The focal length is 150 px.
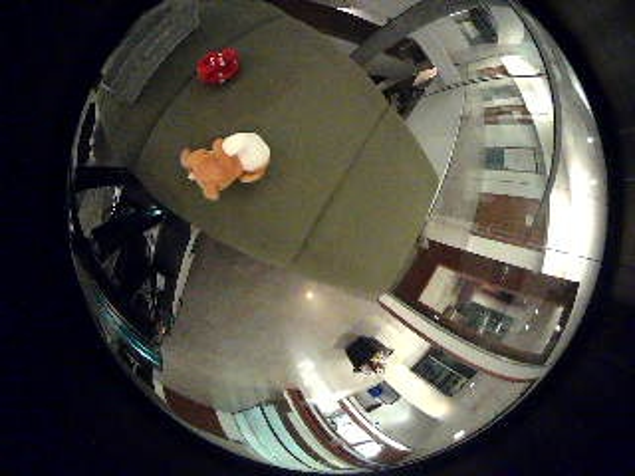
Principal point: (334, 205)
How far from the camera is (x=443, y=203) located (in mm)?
1773

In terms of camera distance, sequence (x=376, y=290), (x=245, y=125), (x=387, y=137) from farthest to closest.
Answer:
(x=376, y=290) > (x=387, y=137) > (x=245, y=125)

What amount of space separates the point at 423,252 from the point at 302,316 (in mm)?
1418

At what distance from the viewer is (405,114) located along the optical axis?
434.3cm

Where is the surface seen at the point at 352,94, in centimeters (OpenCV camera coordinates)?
(5.6, -37.4, 44.9)

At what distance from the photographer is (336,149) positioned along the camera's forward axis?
445 millimetres

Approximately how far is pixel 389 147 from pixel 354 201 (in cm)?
26.7

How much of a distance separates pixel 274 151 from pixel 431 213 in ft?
6.90

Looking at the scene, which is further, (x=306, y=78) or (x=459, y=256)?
(x=459, y=256)

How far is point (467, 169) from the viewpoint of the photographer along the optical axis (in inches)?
69.34

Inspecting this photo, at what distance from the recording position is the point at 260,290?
80.0 centimetres

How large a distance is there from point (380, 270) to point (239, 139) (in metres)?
0.68

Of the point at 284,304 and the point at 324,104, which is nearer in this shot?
the point at 324,104

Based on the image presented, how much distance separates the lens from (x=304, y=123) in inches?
15.24

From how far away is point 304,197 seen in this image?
41.5 cm

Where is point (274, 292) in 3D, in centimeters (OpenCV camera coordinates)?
(-40.8, 60.7, 84.5)

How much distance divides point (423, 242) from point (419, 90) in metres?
5.94

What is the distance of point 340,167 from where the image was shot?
1.505 feet

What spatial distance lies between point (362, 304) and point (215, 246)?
132.8cm

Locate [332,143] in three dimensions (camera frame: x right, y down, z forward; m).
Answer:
(-0.012, -0.174, 0.435)

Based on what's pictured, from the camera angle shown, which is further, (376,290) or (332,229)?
(376,290)

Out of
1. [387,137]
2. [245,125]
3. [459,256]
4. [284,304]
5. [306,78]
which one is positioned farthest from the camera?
[459,256]

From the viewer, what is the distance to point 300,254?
0.43m
